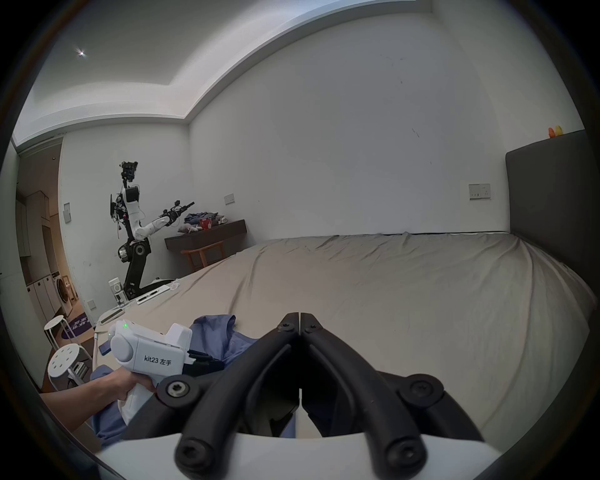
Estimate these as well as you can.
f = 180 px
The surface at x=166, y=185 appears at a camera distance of 178.0 centimetres.
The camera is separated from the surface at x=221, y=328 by 41.9 centimetres.
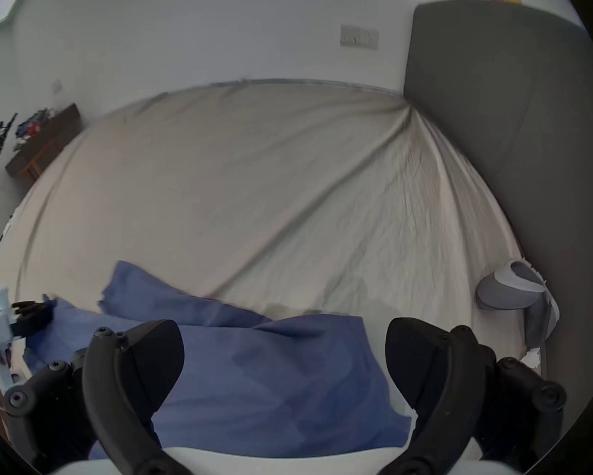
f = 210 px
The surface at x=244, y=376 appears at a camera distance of 17.4 centimetres.
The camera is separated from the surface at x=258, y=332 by 20.0 centimetres.
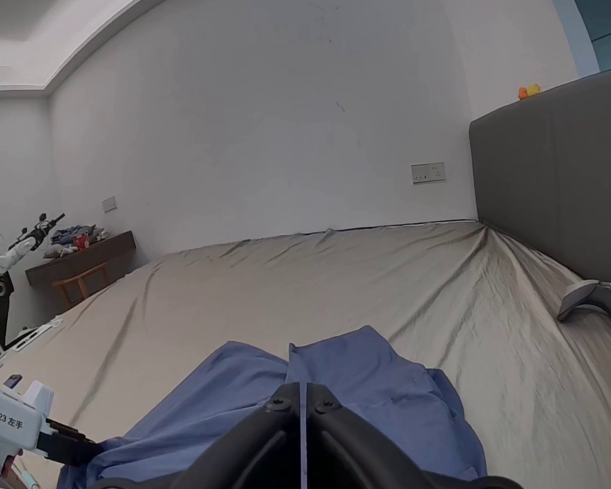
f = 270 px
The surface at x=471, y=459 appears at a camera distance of 19.3 centimetres.
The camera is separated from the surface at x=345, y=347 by 44.7 centimetres.
